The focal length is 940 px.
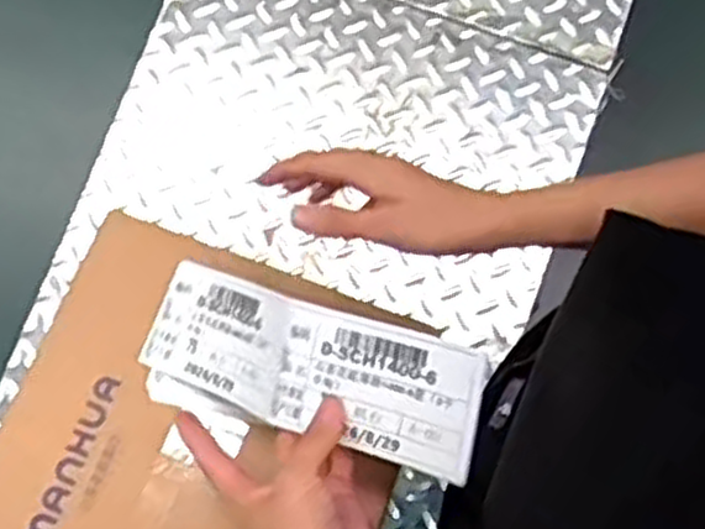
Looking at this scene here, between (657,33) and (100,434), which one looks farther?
(657,33)

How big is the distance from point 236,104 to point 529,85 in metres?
0.316

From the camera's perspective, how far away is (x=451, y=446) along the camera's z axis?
1.696 feet

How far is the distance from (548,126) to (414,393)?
1.828 ft

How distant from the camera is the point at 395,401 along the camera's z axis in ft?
1.748

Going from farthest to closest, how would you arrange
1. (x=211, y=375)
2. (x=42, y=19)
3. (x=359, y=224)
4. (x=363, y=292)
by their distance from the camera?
1. (x=42, y=19)
2. (x=363, y=292)
3. (x=211, y=375)
4. (x=359, y=224)

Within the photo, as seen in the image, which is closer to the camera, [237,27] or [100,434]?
[100,434]

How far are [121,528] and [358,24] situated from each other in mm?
600

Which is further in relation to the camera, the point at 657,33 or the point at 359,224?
the point at 657,33

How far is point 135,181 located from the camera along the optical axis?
3.260 feet

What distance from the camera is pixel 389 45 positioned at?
1.000 m

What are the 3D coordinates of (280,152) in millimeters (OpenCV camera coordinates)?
(-76, -119, 1002)

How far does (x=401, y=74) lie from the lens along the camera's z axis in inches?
39.48

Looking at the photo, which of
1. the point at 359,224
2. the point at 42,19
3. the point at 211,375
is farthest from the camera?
the point at 42,19

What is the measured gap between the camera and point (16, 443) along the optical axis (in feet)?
2.064

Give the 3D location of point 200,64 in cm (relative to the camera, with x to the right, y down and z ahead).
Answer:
(-16.2, -21.2, 100.6)

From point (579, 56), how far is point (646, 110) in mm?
128

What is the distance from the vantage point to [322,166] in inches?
22.29

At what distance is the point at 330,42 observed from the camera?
1.001 meters

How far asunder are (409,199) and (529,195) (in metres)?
0.069

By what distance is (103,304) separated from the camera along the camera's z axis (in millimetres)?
656

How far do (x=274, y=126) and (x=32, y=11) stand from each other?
914 millimetres

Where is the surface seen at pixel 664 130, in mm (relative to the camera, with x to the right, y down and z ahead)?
(402, -173, 1202)
